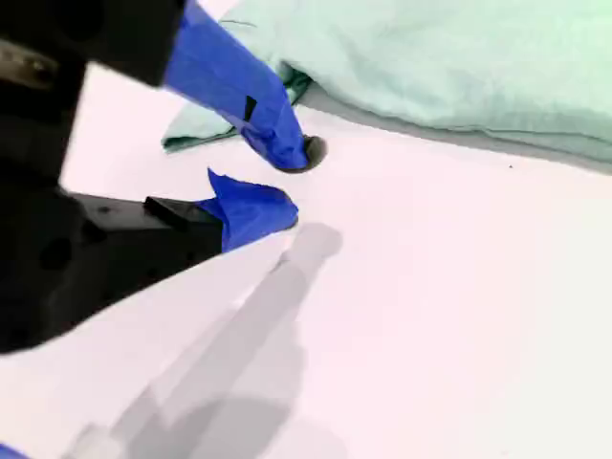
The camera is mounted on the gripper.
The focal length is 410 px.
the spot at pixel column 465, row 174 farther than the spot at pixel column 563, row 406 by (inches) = 2.0
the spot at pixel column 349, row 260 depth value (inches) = 5.8
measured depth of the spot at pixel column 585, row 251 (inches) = 4.7
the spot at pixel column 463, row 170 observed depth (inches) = 6.1
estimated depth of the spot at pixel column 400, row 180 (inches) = 6.4
